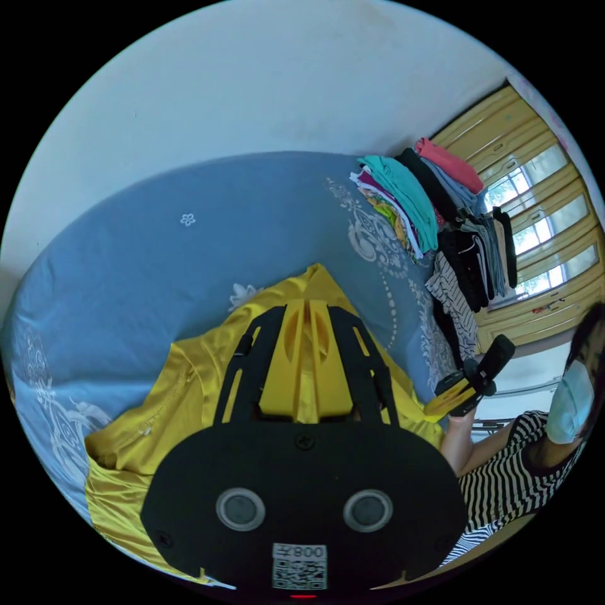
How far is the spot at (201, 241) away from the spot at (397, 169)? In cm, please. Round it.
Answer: 66 cm
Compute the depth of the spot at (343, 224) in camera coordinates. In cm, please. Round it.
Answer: 43 cm
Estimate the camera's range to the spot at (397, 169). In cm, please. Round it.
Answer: 46 cm
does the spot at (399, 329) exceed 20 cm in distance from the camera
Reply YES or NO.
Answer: YES
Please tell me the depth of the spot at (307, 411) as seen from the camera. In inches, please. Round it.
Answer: 10 in
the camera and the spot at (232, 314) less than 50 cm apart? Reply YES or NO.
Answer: YES
